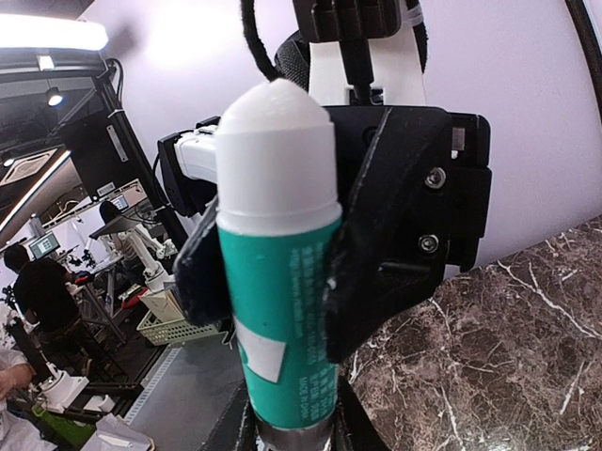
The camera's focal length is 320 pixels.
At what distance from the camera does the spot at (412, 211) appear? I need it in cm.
9.9cm
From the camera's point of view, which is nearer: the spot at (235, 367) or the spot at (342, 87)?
the spot at (342, 87)
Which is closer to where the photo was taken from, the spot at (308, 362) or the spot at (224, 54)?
the spot at (308, 362)
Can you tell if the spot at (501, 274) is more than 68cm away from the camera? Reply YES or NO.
NO
